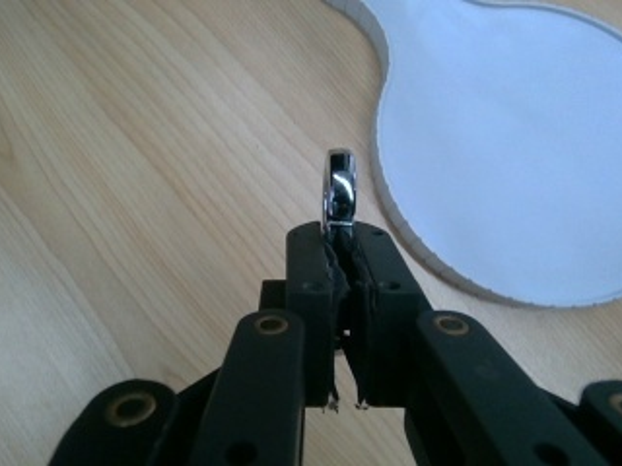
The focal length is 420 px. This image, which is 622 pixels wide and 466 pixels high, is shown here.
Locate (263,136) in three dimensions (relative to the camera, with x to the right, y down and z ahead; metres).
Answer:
(-0.026, -0.052, 0.227)

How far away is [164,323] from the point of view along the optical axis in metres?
0.20

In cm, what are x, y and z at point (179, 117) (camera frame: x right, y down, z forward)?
(-7.2, -6.3, 22.8)

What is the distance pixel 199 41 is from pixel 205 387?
0.22m

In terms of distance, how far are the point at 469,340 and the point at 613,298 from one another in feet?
0.58

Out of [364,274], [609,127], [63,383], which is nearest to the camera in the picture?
[364,274]

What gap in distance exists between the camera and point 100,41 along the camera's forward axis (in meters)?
0.24

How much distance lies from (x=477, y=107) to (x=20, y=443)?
0.28 m

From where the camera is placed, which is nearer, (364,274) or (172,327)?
(364,274)

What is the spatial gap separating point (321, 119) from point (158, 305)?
0.13 metres

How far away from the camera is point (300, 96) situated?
9.21 inches

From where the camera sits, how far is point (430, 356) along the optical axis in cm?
6.6

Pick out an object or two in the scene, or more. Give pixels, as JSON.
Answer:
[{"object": "small shiny ring", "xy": [339, 195]}]

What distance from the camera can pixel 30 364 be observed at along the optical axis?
7.71 inches

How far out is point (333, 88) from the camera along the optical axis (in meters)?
0.24

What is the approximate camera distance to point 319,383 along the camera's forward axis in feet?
0.26

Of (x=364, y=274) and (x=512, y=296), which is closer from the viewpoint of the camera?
(x=364, y=274)

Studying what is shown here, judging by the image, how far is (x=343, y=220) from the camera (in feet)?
0.34
